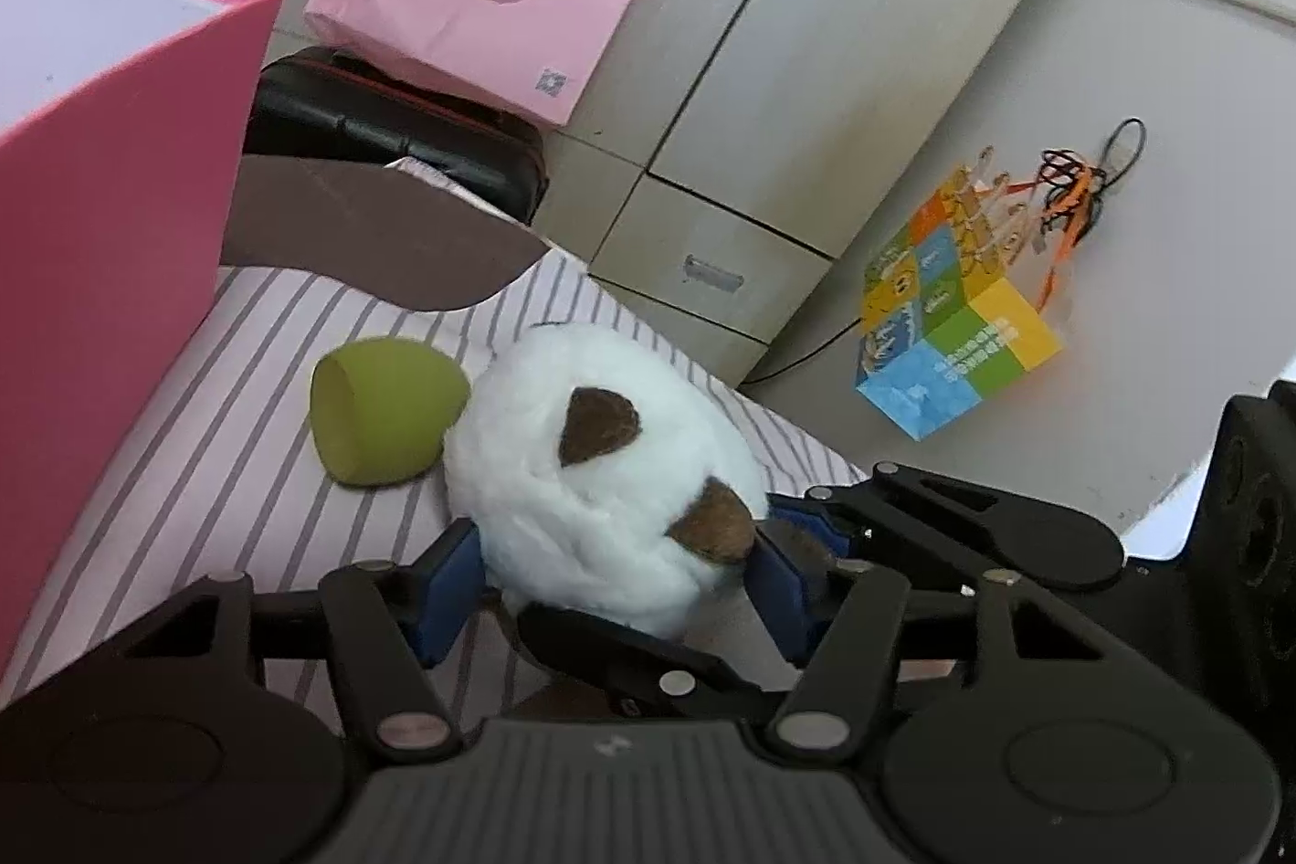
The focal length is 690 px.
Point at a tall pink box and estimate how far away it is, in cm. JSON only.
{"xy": [54, 268], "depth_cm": 8.7}
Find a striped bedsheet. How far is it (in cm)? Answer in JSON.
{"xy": [173, 469], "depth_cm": 15.4}
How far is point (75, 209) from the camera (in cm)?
8.7
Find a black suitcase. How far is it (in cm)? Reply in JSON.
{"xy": [401, 122], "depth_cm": 65.2}
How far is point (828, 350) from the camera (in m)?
1.029
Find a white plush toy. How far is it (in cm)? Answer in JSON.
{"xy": [602, 479], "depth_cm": 14.1}
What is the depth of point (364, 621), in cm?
8.6
